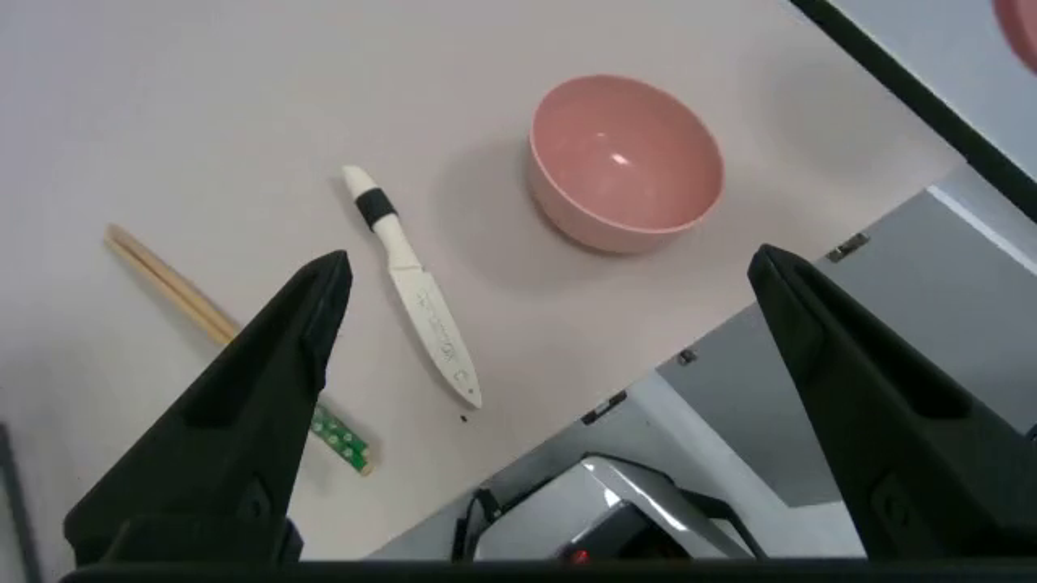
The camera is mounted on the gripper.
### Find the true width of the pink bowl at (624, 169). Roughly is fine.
15 cm

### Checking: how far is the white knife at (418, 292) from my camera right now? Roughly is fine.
37 cm

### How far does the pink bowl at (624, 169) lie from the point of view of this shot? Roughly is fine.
45 cm

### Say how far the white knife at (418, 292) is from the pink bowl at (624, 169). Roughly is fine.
21 cm

